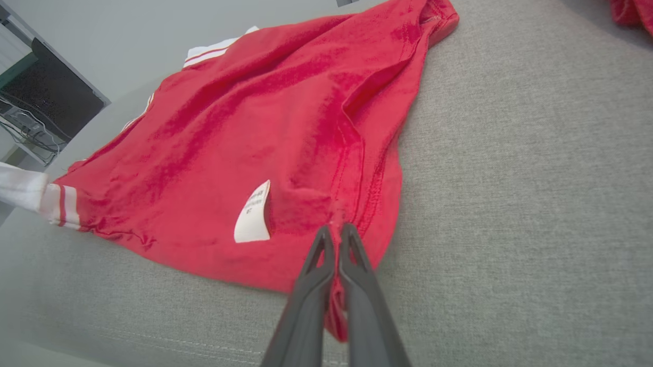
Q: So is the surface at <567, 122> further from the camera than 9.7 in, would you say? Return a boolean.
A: False
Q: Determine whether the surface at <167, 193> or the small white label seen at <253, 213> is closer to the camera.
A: small white label seen at <253, 213>
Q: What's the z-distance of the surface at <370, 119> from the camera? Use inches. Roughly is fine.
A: 7
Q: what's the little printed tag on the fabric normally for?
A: giving care or size info
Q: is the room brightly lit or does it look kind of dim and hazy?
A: kind of dim and hazy
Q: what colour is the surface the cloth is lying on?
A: grey
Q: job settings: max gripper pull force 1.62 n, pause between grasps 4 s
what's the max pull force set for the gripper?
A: the max pull force is set to 1.62 n.
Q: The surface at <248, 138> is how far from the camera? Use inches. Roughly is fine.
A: 9
